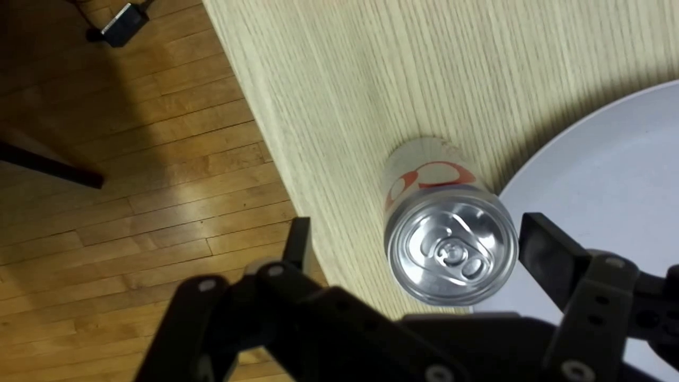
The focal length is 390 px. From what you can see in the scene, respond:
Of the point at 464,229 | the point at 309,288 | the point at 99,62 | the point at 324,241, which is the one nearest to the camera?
the point at 309,288

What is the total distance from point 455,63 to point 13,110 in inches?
52.92

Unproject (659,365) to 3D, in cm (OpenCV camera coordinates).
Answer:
(23.3, 12.9, 28.7)

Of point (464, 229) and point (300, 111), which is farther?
point (300, 111)

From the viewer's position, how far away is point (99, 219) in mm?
1204

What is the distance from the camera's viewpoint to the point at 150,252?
1224 mm

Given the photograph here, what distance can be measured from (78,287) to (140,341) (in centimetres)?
27.6

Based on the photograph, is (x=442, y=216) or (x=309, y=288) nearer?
(x=309, y=288)

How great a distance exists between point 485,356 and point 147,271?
1.355 m

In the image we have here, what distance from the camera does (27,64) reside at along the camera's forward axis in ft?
3.467

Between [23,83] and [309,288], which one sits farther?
[23,83]

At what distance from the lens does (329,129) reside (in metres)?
0.246

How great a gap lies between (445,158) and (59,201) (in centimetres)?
136.5

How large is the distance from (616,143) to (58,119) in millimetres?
1316

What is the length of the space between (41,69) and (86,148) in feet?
0.761

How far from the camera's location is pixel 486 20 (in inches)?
8.60

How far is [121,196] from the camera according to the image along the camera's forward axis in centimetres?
116.7

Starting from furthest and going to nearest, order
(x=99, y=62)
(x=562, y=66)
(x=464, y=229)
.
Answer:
(x=99, y=62) → (x=562, y=66) → (x=464, y=229)

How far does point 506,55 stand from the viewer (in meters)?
0.224

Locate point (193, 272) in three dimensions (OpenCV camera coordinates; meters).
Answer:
(-0.471, 0.257, 1.233)

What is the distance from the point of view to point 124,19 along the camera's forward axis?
0.913 meters

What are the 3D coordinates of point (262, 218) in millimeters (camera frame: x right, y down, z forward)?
(-237, 81, 1149)

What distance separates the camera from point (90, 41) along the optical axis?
1.008 m
